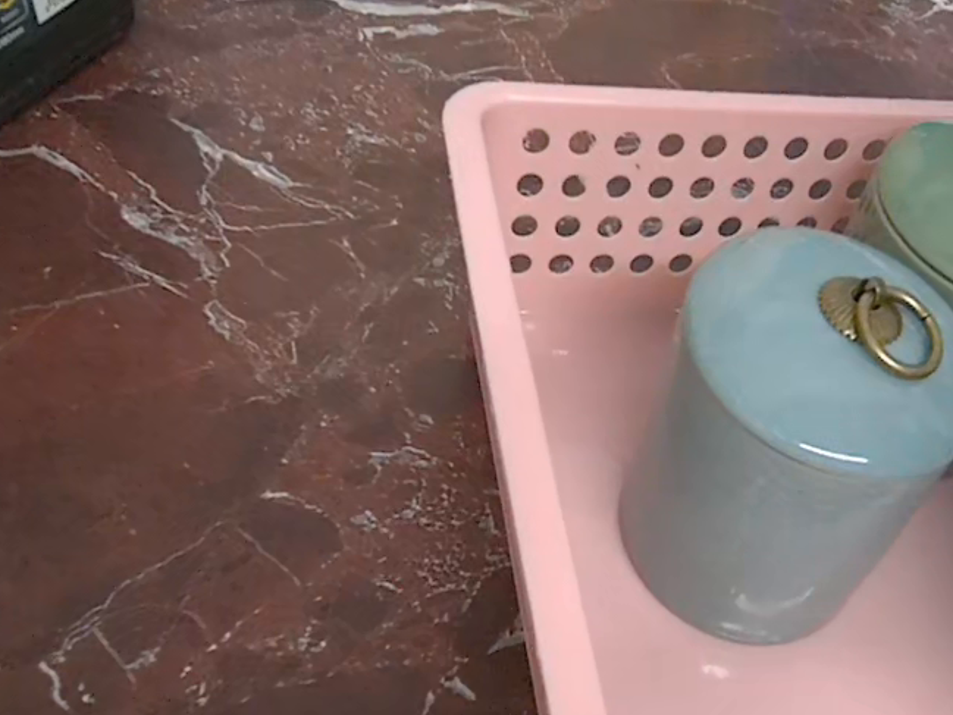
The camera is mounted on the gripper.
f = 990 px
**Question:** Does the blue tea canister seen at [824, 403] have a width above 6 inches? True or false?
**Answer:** false

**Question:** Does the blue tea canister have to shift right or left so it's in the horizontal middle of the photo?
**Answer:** left

